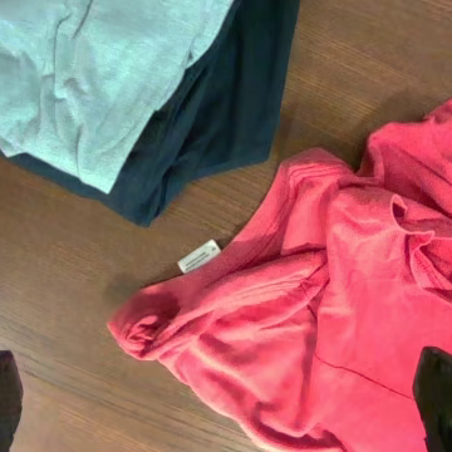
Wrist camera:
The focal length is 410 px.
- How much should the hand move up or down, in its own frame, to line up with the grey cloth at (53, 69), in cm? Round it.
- It's 5 centimetres up.
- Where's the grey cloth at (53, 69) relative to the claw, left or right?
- I'm going with left.
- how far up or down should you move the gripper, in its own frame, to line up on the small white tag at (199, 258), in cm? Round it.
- It's 9 centimetres down.
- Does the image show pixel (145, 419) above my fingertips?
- Nope.
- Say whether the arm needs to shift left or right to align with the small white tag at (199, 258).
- My answer: left.
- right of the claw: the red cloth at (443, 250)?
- yep
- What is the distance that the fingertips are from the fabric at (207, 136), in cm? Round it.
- That's about 21 centimetres.
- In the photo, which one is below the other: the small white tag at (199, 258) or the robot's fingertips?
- The robot's fingertips appear below the small white tag at (199, 258) in the photo.
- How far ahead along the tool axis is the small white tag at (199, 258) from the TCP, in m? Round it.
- That'd be 0.20 metres.
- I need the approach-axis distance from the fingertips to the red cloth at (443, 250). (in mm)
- 190 millimetres.
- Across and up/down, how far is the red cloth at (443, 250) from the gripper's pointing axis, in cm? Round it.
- Move 16 centimetres right and 7 centimetres down.
